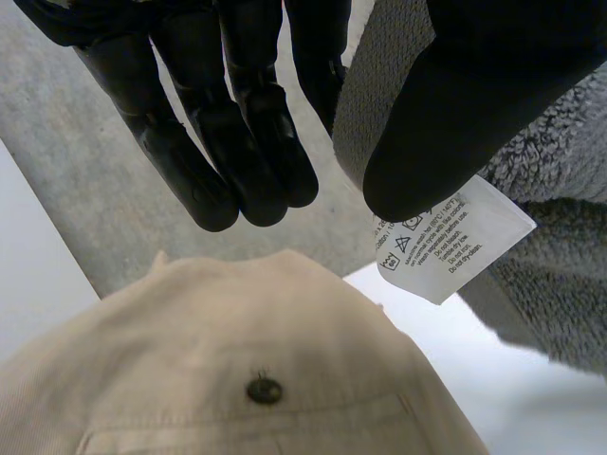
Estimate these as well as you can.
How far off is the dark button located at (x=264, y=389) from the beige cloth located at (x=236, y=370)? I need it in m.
around 0.019 m

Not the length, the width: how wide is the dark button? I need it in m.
around 0.015 m

